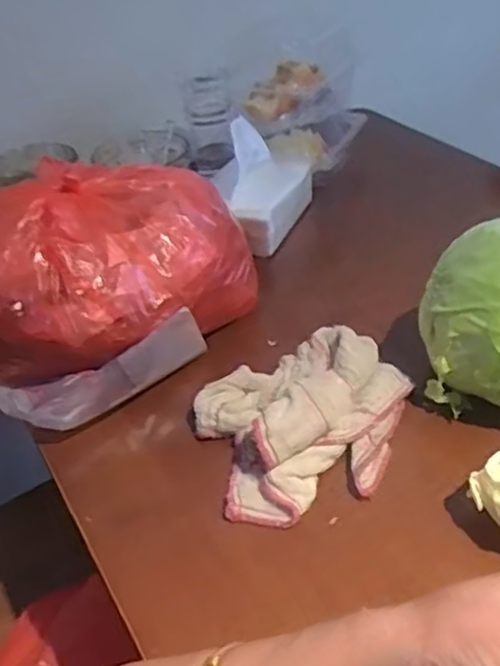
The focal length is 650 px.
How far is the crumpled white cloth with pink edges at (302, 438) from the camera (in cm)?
47.6
